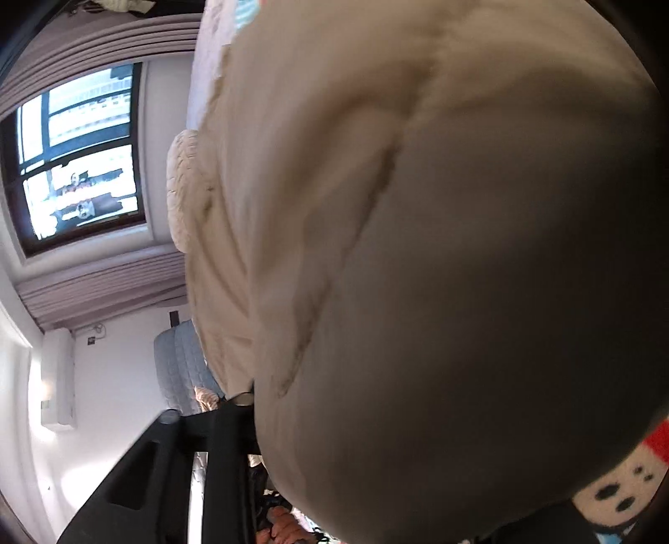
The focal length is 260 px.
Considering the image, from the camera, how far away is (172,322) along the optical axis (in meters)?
1.981

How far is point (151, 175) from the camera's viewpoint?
1.352 m

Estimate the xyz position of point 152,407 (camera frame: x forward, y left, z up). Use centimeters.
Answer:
(145.5, 132.7, -92.5)

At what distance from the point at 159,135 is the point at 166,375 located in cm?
159.0

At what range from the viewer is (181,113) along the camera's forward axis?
3.837 ft

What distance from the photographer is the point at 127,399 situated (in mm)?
1393

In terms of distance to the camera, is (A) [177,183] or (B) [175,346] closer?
(A) [177,183]

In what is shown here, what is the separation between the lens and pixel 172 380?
1382 mm

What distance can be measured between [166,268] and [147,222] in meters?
0.409

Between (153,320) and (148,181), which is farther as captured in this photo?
(153,320)

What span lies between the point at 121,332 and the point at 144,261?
73.6 centimetres

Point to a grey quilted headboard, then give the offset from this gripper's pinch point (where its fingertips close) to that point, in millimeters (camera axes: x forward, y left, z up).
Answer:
(180, 368), offset (1311, 976, -513)

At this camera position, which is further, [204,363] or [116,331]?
[116,331]

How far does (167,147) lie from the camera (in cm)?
128.4

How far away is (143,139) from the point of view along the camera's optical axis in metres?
1.146

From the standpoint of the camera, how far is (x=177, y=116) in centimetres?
116.9

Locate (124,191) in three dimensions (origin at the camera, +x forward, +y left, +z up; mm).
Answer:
(1446, 1594, 735)

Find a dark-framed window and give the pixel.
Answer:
(79, 163)

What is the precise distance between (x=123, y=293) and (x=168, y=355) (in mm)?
768

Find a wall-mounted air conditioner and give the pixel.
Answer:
(58, 381)
